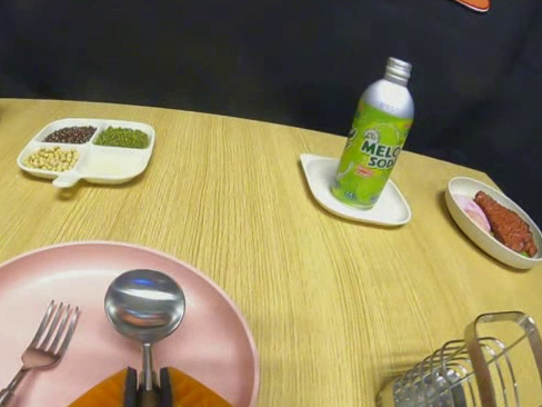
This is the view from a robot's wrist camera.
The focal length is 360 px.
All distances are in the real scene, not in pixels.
Query: How far is point (x=193, y=384) away from point (x=13, y=226)?
Result: 253 millimetres
Query: what is distance of point (x=193, y=384) to the camera
Result: 118 millimetres
Query: Can you tell me which is farther away, point (x=13, y=226) or point (x=143, y=401)?
Result: Point (x=13, y=226)
Query: Tell me the distance from the camera to point (x=243, y=199).
Result: 394 millimetres
